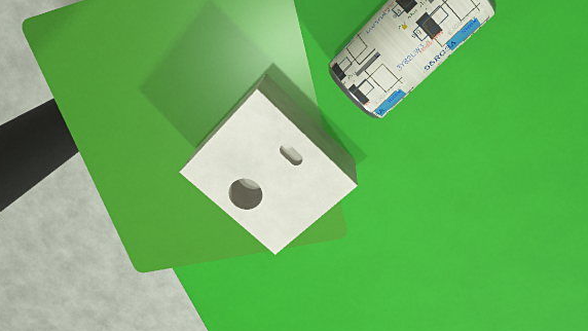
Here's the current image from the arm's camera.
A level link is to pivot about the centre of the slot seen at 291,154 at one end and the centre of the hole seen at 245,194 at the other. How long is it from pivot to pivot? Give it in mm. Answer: 58
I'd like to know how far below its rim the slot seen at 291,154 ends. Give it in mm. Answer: 11
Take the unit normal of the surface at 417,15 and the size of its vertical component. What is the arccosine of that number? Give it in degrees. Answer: 24
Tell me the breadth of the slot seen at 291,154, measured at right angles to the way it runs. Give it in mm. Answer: 12
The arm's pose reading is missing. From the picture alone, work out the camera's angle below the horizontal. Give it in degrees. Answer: 67
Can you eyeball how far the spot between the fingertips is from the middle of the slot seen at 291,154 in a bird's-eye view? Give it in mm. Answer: 72
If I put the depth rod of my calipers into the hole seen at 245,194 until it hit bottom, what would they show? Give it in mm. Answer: 46
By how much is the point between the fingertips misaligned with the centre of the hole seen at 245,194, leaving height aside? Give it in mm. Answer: 126
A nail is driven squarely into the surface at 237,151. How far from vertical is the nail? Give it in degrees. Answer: 0
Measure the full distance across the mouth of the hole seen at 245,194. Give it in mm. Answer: 32
